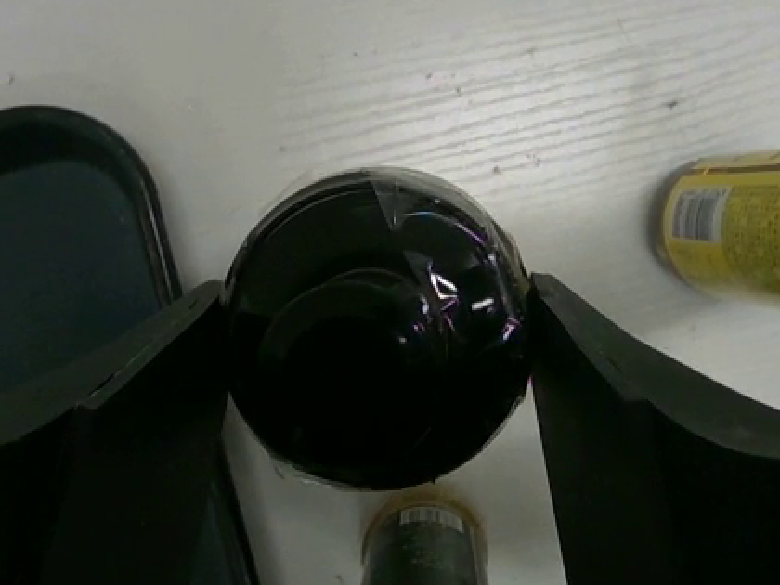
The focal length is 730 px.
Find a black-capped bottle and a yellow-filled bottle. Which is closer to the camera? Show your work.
Black-capped bottle: at (376, 381), depth ≈ 11.1 cm
Yellow-filled bottle: at (773, 231), depth ≈ 16.0 cm
Comparison: 11.1 < 16.0
Closer: black-capped bottle
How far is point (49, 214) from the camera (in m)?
0.24
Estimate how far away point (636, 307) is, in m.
0.24
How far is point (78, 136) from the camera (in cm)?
22.0
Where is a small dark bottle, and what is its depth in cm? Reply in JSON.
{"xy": [429, 567], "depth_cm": 18.3}
